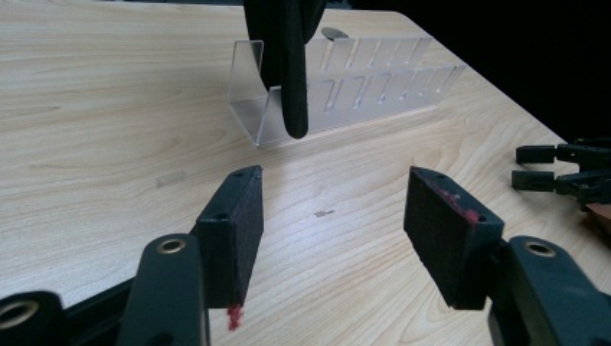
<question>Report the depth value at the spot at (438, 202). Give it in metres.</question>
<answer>0.084 m</answer>
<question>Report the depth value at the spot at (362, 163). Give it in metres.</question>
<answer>0.320 m</answer>
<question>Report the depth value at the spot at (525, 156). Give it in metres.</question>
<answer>0.402 m</answer>
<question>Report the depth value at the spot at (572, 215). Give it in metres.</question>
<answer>0.374 m</answer>
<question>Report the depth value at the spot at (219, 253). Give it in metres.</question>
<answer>0.073 m</answer>
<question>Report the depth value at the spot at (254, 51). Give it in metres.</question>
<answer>0.284 m</answer>
